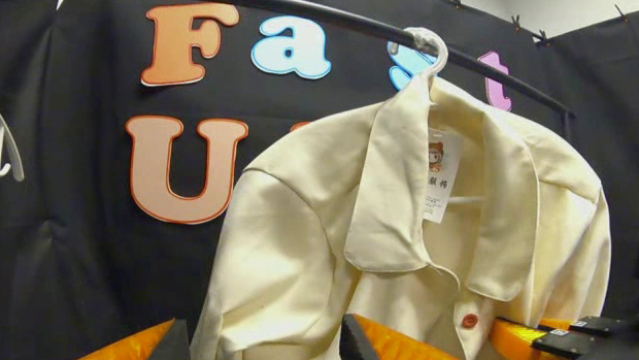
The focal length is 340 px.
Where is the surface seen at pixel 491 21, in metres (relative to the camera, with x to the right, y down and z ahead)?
(0.776, -0.748, 1.126)

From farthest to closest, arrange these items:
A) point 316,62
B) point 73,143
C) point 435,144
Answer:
point 316,62 → point 73,143 → point 435,144

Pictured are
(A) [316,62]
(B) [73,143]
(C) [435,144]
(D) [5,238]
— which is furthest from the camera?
(A) [316,62]

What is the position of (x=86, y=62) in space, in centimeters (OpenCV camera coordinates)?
(-62.0, -36.8, 67.5)

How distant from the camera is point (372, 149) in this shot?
1.004 feet

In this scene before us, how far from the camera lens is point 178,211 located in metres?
0.745

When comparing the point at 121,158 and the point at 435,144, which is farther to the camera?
the point at 121,158

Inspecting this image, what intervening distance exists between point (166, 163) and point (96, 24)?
541 mm

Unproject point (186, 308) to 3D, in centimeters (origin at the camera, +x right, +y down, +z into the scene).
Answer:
(-34.8, 40.4, 77.9)

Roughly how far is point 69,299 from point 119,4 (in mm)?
990

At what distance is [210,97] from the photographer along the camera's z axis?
0.764m

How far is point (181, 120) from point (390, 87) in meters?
0.596

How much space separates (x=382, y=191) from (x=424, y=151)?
0.184 ft

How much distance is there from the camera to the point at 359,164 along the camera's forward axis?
1.061 ft

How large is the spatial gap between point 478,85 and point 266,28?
0.655 m

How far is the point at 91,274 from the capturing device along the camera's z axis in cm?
70.4

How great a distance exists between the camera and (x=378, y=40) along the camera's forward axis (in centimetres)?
94.6

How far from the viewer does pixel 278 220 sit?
0.324 m

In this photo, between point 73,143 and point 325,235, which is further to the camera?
point 73,143

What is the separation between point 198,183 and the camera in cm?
75.0

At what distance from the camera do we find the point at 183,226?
0.753 meters

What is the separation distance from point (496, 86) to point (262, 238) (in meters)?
0.904

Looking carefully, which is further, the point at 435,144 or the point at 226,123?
the point at 226,123
